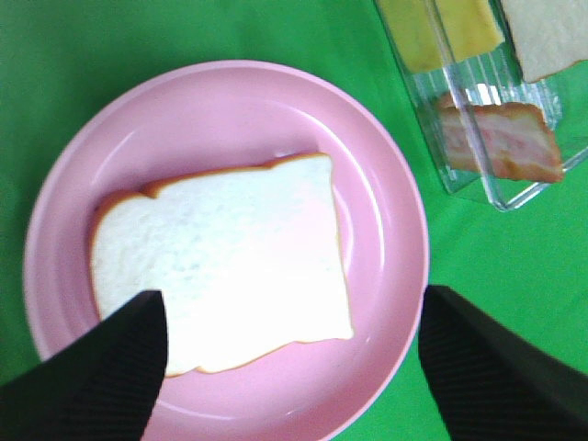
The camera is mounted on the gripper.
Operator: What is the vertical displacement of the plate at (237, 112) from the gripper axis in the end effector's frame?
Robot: 3.1 centimetres up
